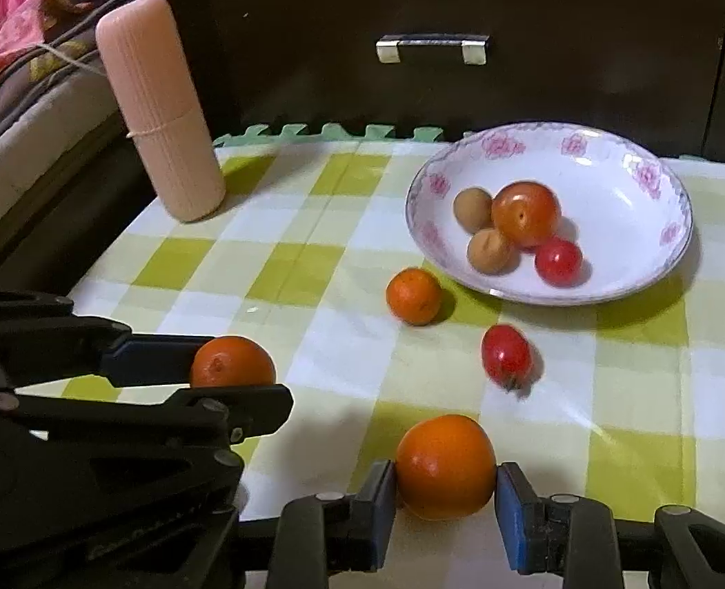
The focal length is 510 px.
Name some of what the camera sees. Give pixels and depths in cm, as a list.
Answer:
- white plate (639, 234): 29.6 cm
- little mandarin (414, 296): 28.6 cm
- oblong red tomato (505, 355): 24.6 cm
- smoother orange (447, 467): 12.9 cm
- dark wooden cabinet (473, 0): 34.8 cm
- large orange-red fruit (526, 214): 28.8 cm

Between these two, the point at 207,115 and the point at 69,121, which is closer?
the point at 69,121

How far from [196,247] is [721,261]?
382 millimetres

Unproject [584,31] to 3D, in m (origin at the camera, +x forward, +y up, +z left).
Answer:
(0.328, 0.206, -0.158)

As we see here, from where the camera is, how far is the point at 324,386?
0.927 feet

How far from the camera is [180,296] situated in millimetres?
359

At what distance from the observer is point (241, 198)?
0.431 metres

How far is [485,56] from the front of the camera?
36.3 cm

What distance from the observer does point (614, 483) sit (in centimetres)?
20.7

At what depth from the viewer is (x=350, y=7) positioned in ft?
1.282

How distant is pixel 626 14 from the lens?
303 millimetres

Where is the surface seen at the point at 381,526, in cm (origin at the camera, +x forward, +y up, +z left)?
(10.4, -5.0, -0.3)

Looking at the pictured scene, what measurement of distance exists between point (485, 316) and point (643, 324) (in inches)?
3.69

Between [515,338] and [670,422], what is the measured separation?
92 mm

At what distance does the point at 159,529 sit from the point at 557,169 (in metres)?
0.354

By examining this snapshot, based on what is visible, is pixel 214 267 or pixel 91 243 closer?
pixel 214 267

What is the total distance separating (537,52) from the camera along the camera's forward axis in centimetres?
35.8

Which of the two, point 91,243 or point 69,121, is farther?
point 91,243
